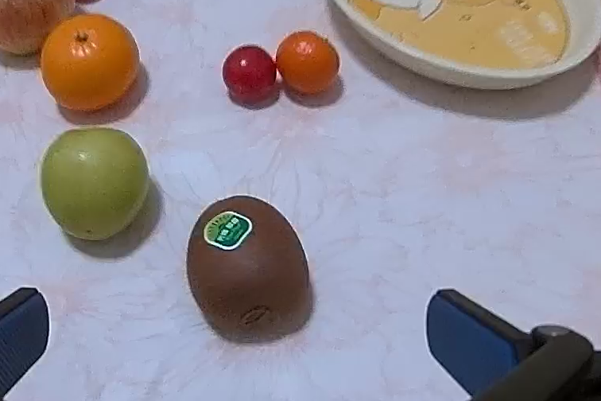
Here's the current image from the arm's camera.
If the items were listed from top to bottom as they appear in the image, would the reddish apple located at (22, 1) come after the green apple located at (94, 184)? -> no
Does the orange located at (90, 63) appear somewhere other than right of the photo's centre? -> yes
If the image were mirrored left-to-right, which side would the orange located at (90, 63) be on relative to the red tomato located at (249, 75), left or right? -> right
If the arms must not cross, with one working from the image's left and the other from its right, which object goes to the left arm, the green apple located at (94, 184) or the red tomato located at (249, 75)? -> the green apple
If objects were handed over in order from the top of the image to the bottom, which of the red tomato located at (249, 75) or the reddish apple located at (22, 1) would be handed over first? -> the reddish apple
